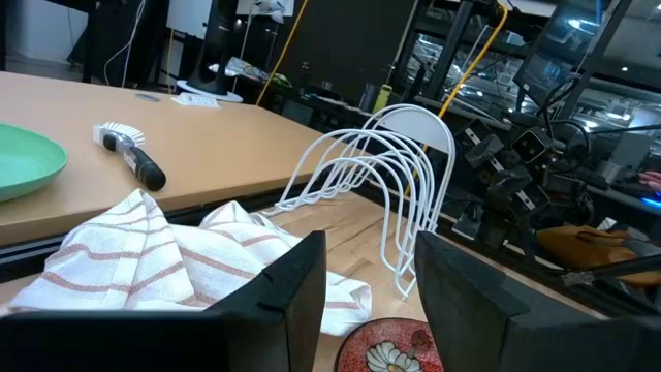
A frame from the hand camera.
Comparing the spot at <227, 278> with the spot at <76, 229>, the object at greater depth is the spot at <76, 229>.
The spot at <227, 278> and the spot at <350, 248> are 34.4 cm apart.
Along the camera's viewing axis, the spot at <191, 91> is 210.2 cm out.
